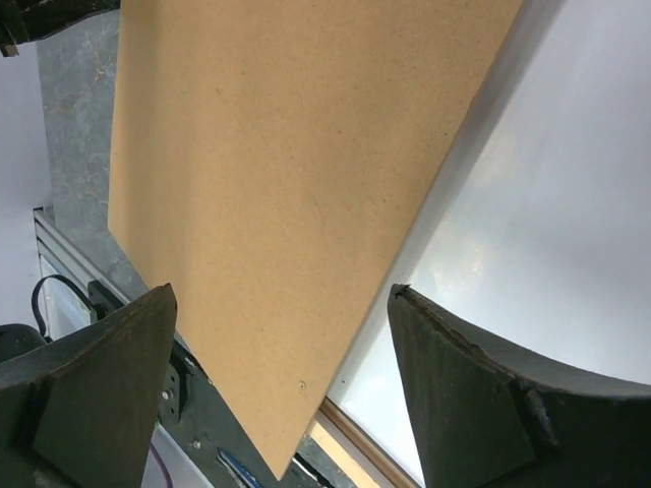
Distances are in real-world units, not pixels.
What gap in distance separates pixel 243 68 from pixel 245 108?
23 millimetres

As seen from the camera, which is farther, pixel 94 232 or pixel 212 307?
pixel 94 232

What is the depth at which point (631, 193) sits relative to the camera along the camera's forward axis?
14.9cm

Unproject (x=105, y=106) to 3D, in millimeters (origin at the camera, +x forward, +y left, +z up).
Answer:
(391, 205, 128)

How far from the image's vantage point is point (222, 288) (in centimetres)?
31.5

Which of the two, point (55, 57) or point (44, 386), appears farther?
point (55, 57)

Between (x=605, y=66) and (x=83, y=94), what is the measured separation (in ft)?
1.430

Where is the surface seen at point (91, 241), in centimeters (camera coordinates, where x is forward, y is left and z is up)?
(48.8, 27.3, 0.3)

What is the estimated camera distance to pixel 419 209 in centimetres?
19.5

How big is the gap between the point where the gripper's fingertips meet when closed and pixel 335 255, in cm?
8.7

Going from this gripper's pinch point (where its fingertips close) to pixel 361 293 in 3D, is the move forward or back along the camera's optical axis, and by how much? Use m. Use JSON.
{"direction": "forward", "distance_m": 0.077}

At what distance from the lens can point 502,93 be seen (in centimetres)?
16.7

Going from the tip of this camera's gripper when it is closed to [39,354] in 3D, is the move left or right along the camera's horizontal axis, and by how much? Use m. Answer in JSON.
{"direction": "left", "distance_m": 0.043}

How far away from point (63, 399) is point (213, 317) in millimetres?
266

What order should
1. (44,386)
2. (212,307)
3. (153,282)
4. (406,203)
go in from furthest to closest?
(153,282)
(212,307)
(406,203)
(44,386)

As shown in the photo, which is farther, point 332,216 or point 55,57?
point 55,57

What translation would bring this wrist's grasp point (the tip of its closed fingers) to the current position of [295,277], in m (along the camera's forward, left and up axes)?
(0.109, 0.003, -0.002)

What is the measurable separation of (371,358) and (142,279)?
0.261 m

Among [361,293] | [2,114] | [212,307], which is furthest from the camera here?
[2,114]

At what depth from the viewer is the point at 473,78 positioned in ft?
0.548

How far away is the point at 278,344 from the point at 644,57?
225mm

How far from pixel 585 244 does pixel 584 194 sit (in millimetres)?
17

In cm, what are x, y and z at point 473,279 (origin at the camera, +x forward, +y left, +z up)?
(18.6, -6.0, -1.4)

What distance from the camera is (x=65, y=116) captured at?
459 millimetres

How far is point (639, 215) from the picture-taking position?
149 millimetres

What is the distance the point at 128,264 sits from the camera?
1.410ft

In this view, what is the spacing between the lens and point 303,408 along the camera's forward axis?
0.274 metres
